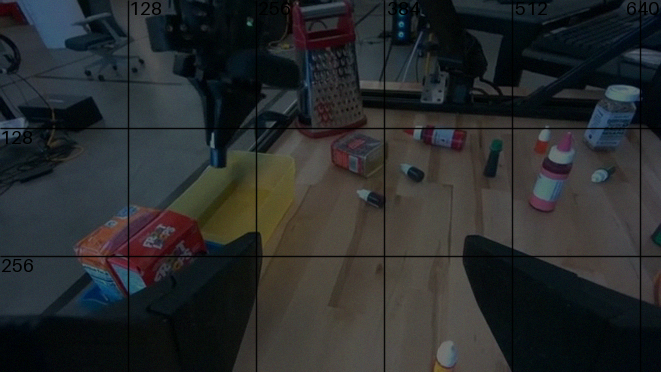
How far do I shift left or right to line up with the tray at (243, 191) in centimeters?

left 14.6

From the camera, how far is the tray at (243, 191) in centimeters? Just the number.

50.2

